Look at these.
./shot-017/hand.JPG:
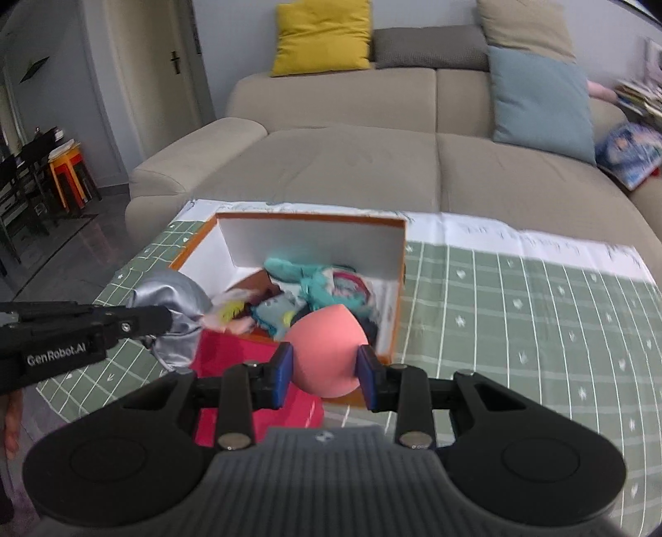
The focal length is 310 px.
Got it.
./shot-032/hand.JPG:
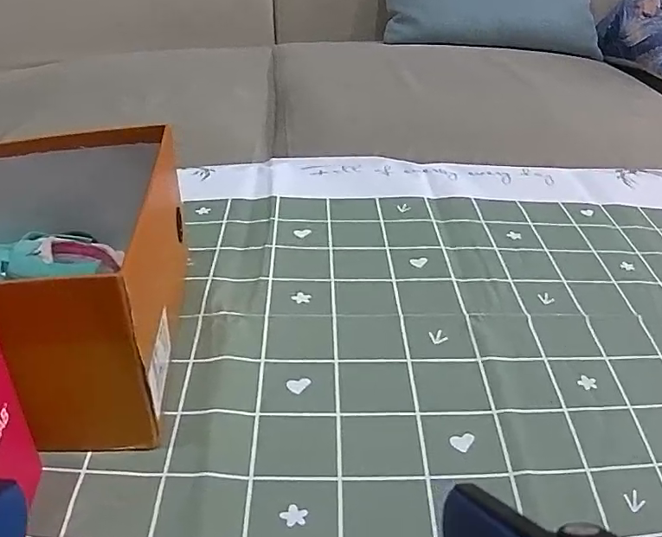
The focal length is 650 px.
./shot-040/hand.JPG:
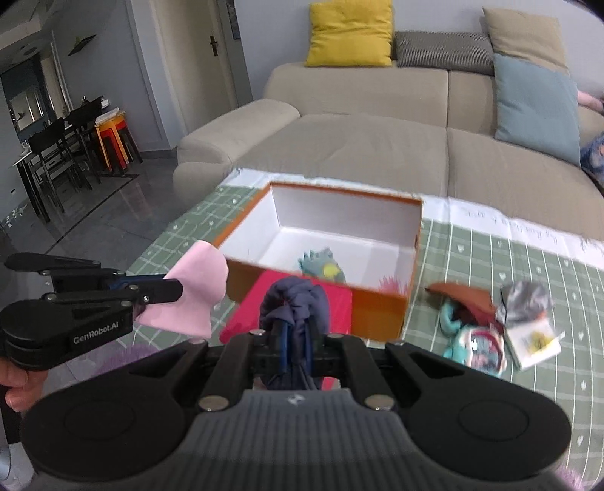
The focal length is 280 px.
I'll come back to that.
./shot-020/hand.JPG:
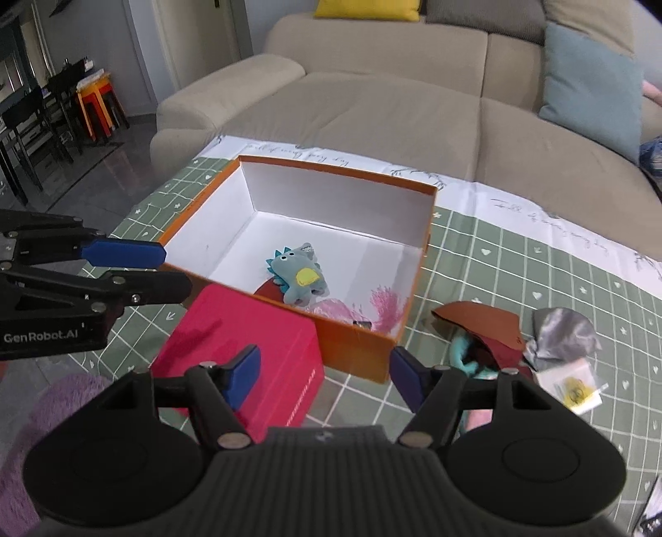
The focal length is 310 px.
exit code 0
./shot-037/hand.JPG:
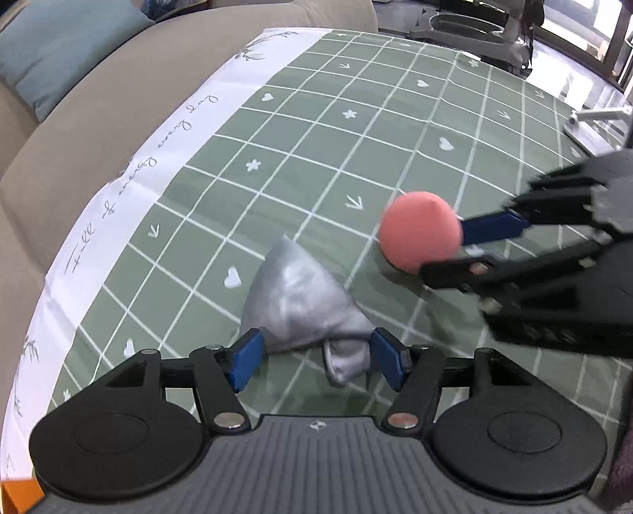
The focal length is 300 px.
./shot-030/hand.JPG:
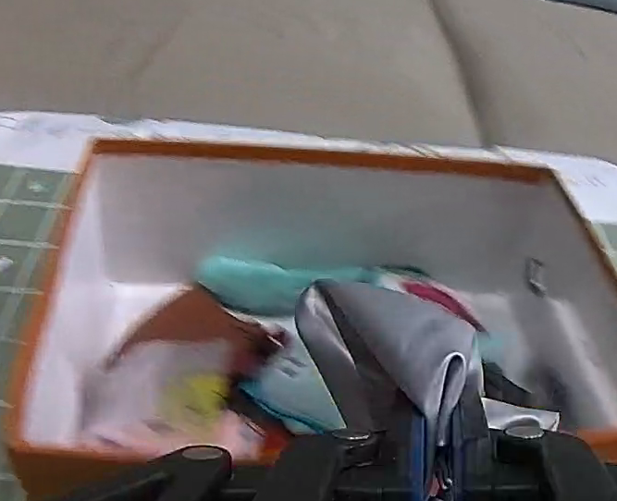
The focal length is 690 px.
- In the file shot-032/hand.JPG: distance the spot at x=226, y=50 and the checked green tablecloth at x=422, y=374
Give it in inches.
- Approximately 36.9 in.
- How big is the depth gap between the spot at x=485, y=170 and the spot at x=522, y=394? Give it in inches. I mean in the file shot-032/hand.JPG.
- Around 11.6 in, I think.
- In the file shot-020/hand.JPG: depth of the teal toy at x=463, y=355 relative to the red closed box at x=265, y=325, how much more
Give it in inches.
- About 2.5 in.
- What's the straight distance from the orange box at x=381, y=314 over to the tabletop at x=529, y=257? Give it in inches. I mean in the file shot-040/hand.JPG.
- 15.3 in
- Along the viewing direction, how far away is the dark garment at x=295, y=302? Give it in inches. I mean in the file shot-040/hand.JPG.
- 5.2 in, roughly.
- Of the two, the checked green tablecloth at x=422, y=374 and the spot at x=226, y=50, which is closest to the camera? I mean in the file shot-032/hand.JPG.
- That would be the checked green tablecloth at x=422, y=374.
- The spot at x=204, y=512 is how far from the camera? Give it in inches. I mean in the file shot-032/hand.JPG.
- Around 11.6 in.
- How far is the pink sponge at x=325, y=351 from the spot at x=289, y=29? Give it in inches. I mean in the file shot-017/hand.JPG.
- The distance is about 56.1 in.
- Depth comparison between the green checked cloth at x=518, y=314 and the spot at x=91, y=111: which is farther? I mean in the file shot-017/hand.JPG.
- The spot at x=91, y=111 is deeper.
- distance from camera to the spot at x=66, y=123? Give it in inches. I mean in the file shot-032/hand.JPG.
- Approximately 32.4 in.
